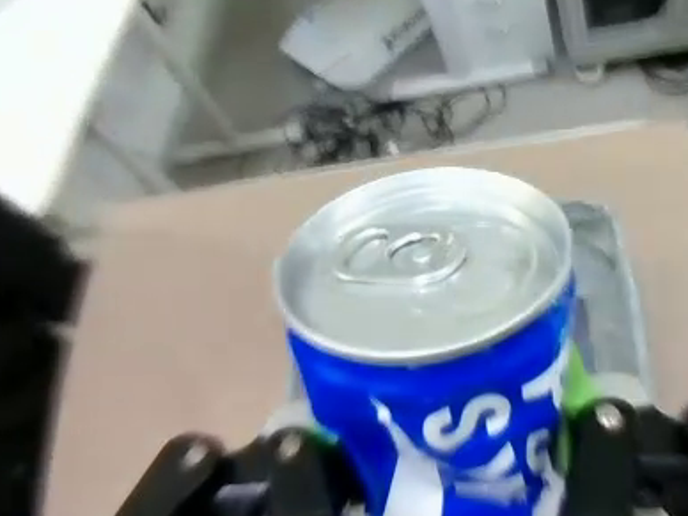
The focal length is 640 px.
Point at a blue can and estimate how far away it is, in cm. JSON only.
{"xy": [431, 359], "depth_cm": 9.4}
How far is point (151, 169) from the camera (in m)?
1.10
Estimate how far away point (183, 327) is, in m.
0.54
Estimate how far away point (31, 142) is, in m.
0.79
